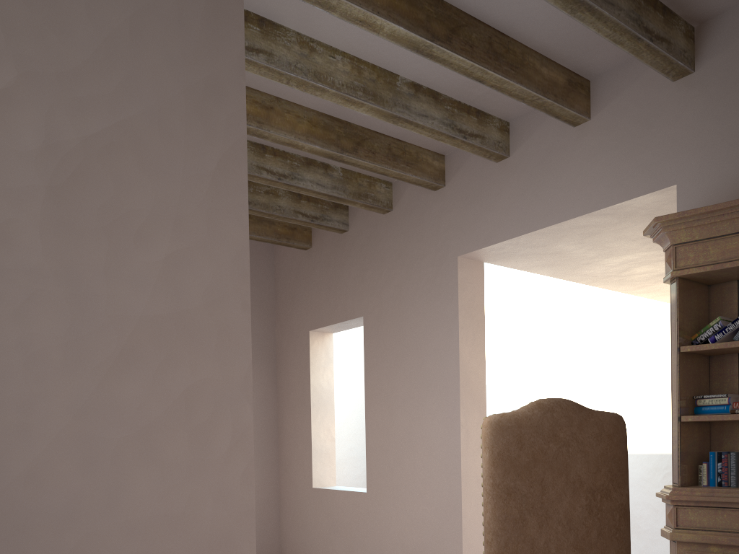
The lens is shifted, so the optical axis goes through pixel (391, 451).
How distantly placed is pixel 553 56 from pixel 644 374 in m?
3.77

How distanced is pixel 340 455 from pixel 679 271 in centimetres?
673

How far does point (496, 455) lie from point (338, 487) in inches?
132

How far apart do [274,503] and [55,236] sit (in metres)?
5.34

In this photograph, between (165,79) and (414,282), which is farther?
(414,282)

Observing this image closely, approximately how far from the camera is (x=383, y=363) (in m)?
4.70

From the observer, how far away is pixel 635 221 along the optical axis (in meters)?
3.47

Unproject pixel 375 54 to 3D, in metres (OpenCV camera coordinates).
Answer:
(-0.07, -1.85, 3.05)

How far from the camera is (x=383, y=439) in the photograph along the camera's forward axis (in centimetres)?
473

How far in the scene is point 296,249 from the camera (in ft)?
18.4

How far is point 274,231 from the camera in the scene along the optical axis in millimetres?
5198

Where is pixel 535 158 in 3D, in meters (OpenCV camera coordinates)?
(0.79, -1.61, 3.59)

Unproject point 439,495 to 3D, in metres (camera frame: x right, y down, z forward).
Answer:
(0.31, 0.28, 4.27)

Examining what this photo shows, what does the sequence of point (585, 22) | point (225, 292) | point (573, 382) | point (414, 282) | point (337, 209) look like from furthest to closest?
1. point (573, 382)
2. point (337, 209)
3. point (414, 282)
4. point (585, 22)
5. point (225, 292)

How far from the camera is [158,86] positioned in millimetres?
744

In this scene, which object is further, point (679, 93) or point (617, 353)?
point (617, 353)

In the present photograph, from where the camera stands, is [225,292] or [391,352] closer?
[225,292]

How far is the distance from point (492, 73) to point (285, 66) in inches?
35.6

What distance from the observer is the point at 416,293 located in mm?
4404

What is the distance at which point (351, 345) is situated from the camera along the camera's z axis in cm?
916

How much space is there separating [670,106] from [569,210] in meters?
0.64

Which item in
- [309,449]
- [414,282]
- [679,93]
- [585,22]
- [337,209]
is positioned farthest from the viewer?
[309,449]

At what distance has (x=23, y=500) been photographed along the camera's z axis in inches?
26.0
